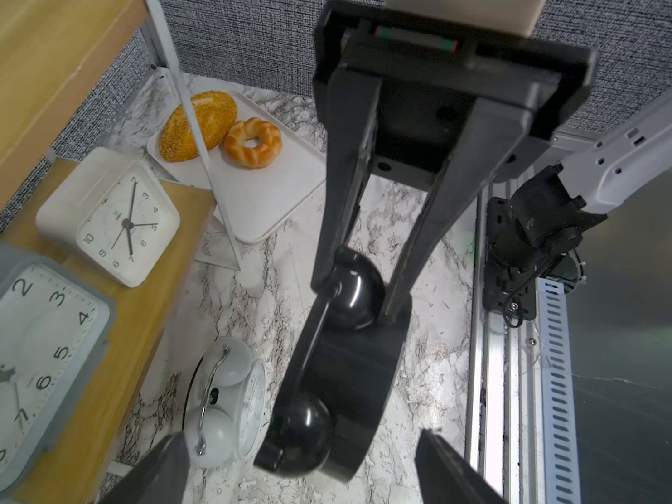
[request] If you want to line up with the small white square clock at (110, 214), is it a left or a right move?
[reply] left
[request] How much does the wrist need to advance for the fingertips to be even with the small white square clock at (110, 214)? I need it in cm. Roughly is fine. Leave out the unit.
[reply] 17
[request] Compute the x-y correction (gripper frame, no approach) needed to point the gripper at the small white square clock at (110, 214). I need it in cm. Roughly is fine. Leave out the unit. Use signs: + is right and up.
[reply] -15, 2
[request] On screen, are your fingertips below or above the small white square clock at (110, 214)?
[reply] below
